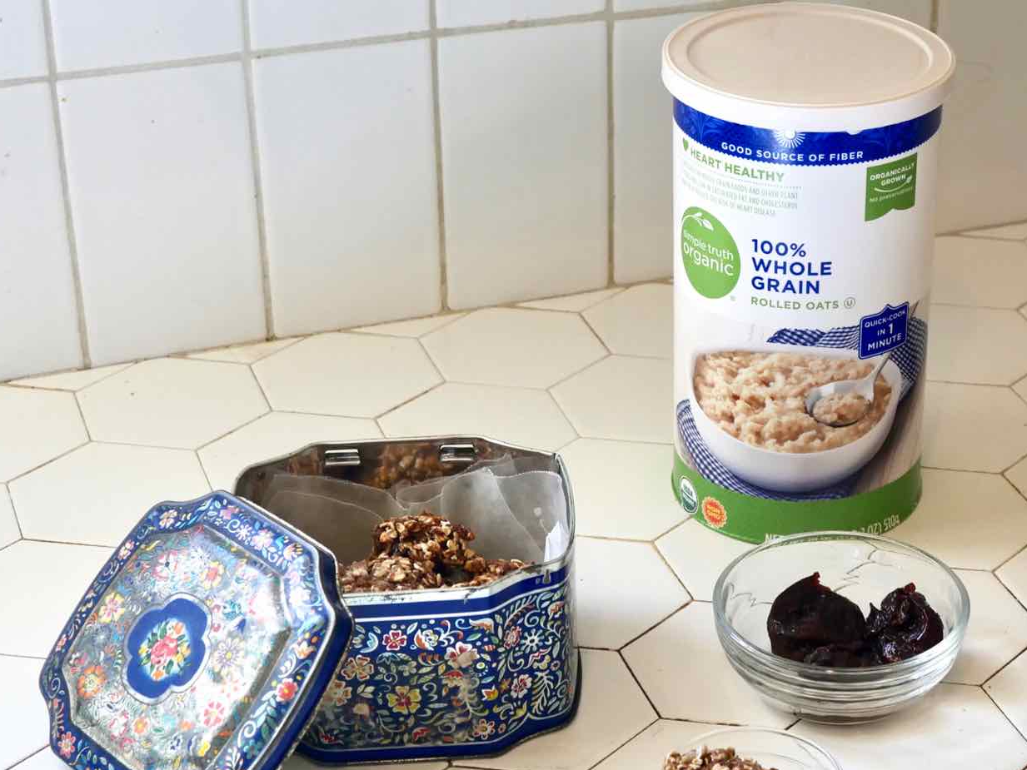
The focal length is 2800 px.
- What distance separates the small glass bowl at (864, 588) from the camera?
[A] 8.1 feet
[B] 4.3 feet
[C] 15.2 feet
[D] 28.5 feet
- B
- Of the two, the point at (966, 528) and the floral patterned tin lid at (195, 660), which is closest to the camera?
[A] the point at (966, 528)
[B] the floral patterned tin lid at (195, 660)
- B
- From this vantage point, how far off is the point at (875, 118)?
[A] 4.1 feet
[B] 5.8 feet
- A
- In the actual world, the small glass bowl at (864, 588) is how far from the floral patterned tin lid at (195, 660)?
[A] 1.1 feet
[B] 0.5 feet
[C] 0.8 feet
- A
